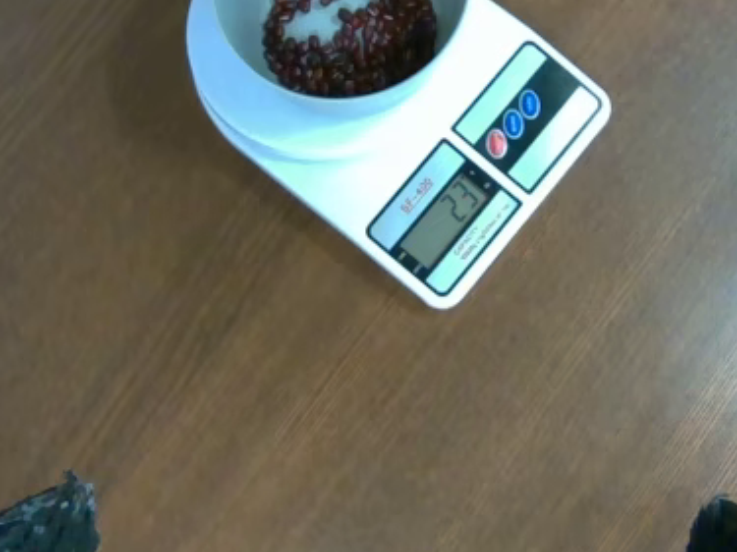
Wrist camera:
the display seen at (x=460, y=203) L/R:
right
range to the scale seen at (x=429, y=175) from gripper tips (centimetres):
27
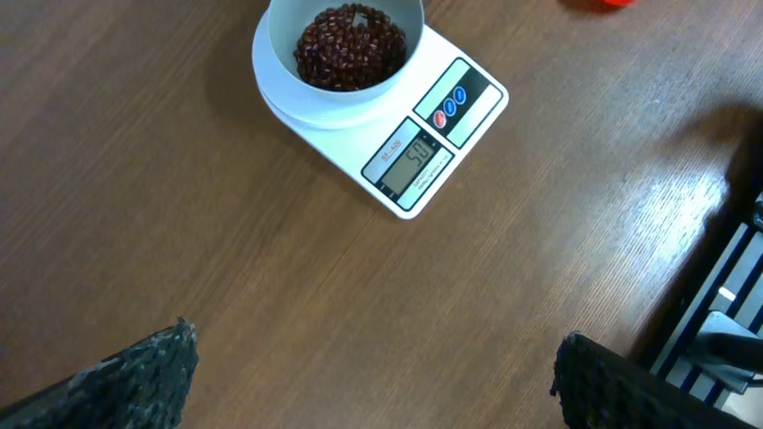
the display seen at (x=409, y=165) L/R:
right
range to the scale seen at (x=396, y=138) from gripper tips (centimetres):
27
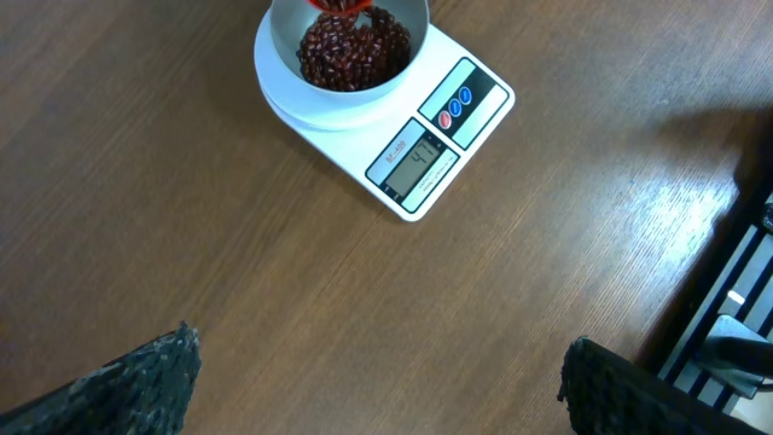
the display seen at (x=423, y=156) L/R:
right
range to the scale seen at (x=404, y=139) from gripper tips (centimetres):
27
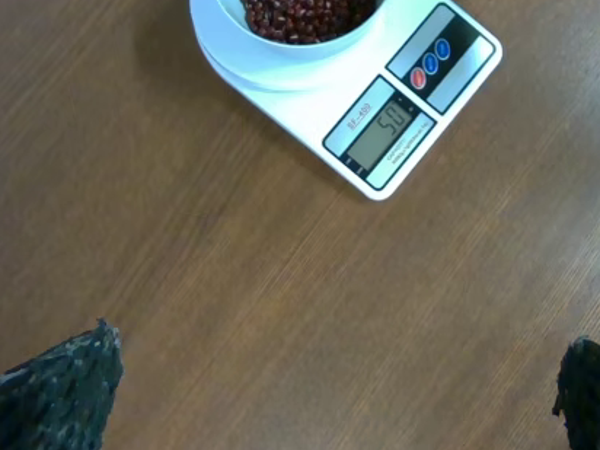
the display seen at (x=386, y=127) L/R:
right
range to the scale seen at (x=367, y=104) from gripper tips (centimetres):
27
